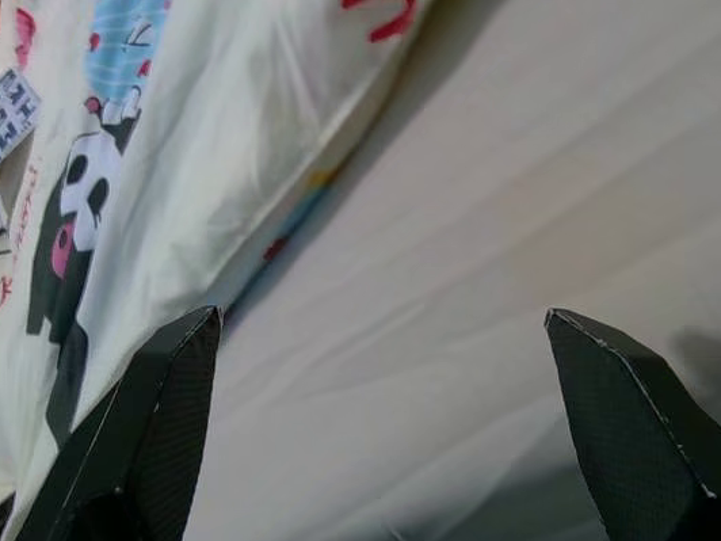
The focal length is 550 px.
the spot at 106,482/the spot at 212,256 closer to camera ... the spot at 106,482
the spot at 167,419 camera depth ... 3.0 in
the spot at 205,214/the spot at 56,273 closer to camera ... the spot at 205,214
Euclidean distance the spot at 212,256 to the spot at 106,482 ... 6.2 in
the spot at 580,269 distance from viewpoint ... 5.5 in
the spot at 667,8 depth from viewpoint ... 5.2 in
